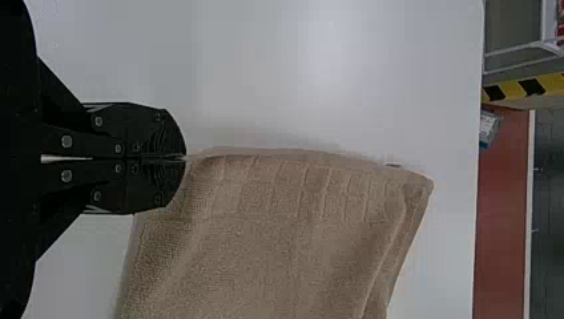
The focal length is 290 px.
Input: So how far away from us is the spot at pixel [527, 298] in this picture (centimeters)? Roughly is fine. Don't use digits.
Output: Two hundred thirty-eight centimetres
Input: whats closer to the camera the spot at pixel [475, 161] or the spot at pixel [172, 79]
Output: The spot at pixel [172, 79]
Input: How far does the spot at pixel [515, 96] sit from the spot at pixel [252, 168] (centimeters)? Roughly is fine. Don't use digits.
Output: Two hundred seven centimetres
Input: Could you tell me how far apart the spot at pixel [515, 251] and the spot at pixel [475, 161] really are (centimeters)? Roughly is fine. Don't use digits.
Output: Two hundred fifty-one centimetres
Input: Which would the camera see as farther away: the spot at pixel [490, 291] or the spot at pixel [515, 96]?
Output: The spot at pixel [490, 291]
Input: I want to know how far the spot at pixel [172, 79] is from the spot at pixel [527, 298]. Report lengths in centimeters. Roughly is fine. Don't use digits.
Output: Three hundred twenty-seven centimetres
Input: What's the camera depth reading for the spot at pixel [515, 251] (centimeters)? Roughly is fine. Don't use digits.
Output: Two hundred twenty-six centimetres
